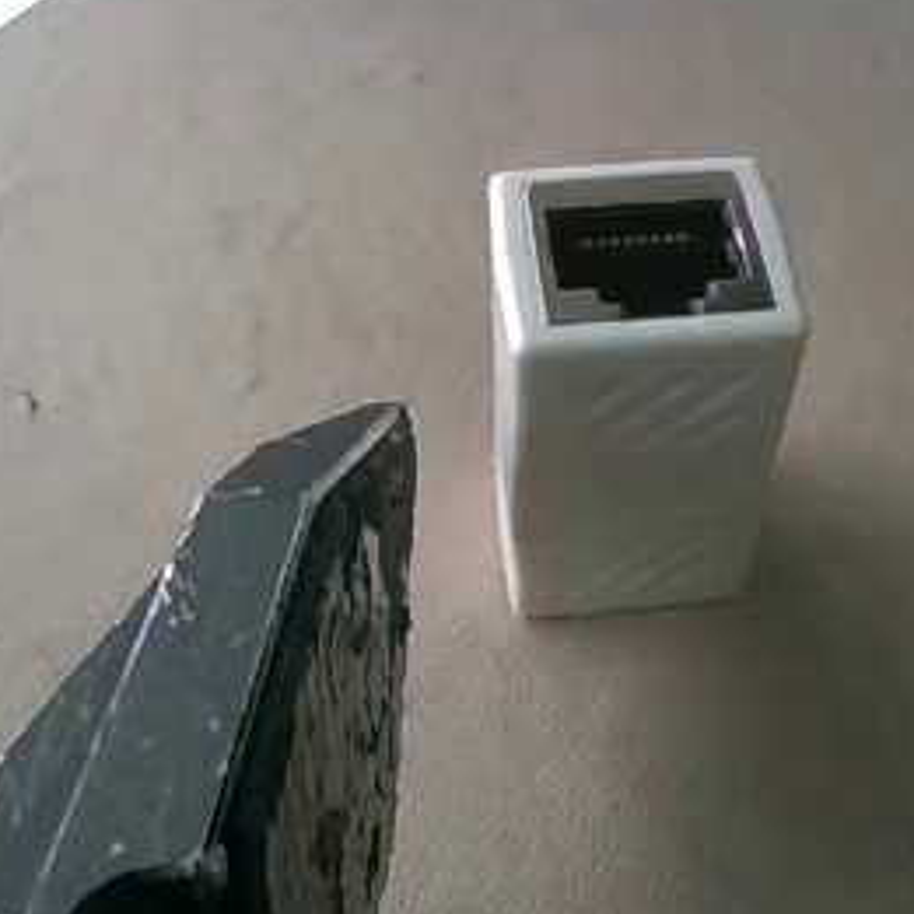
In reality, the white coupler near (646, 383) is 2 centimetres wide.
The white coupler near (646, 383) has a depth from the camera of 10 centimetres.
